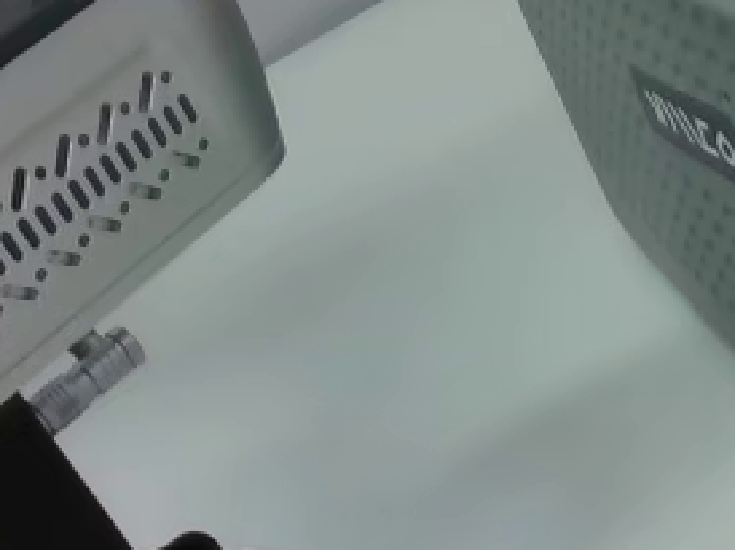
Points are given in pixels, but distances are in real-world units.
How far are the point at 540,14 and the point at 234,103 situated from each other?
199mm

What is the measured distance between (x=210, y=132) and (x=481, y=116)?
0.40 metres

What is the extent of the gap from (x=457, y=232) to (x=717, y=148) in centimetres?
23.1

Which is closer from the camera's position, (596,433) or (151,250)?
(151,250)

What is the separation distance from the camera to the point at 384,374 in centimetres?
54.7

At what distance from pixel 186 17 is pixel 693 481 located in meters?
0.23

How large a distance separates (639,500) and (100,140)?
0.759 ft

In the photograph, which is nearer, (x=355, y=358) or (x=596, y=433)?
(x=596, y=433)

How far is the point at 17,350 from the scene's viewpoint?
261mm

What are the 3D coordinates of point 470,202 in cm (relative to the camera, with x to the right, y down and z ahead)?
(3.9, -2.7, 61.2)

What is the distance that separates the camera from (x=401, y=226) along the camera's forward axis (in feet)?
2.04

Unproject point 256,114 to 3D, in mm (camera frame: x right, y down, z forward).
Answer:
(-19, -28, 284)

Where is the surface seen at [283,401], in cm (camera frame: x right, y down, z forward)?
(-2.9, 4.4, 56.3)

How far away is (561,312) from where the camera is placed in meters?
0.53

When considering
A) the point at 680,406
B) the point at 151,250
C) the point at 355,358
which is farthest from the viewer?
the point at 355,358

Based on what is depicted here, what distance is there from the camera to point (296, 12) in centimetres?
79.5

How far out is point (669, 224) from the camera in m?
0.45

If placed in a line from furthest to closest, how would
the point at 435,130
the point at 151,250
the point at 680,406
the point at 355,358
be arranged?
the point at 435,130, the point at 355,358, the point at 680,406, the point at 151,250

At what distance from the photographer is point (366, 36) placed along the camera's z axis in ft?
2.56

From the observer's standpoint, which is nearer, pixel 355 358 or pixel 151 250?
pixel 151 250

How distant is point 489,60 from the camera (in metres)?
0.70

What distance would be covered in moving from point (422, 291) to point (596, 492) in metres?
0.14

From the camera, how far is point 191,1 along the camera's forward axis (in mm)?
271
